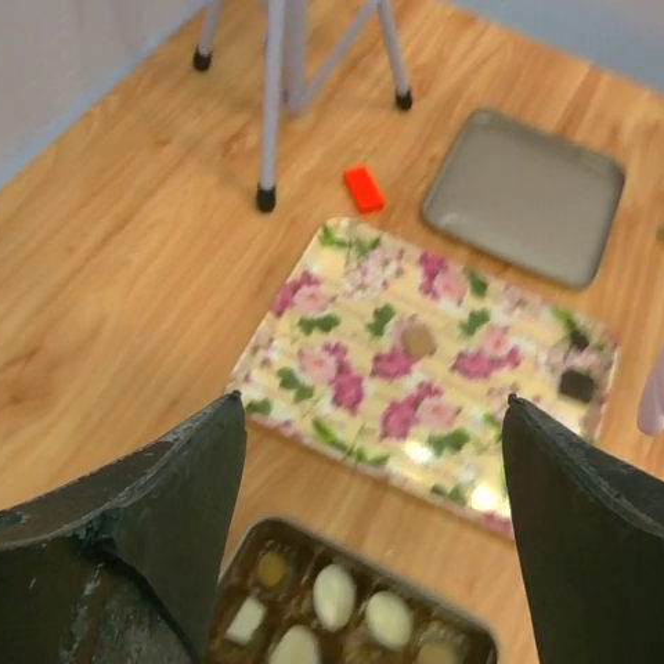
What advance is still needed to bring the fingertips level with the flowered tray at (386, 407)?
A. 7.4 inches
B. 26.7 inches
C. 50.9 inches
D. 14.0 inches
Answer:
A.
